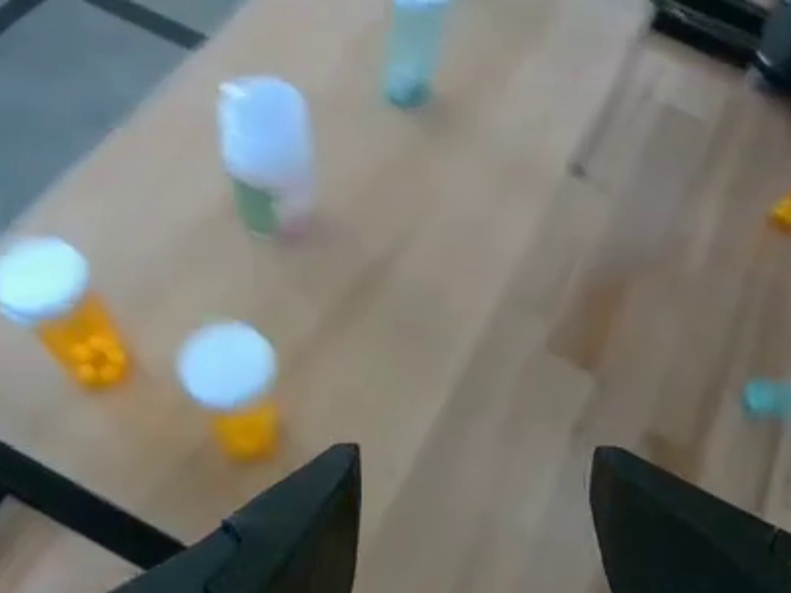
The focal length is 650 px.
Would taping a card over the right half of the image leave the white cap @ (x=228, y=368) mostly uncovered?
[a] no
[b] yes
b
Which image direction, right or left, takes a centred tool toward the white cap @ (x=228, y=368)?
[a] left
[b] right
a
